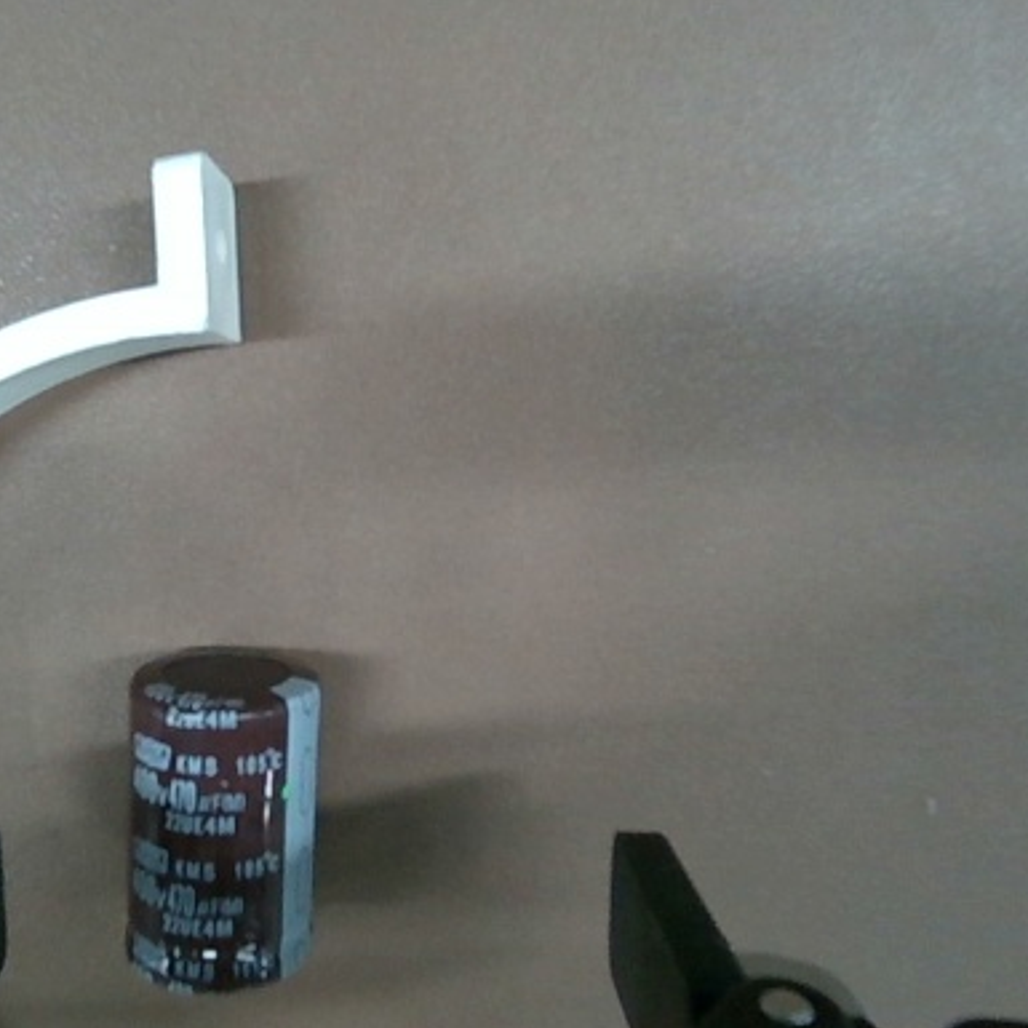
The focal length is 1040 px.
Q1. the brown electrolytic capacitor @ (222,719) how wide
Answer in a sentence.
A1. A gripper closing on the brown electrolytic capacitor @ (222,719) needs an opening of about 27 mm.

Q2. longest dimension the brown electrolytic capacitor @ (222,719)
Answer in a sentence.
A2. The longest visible dimension of the brown electrolytic capacitor @ (222,719) is 51 mm.

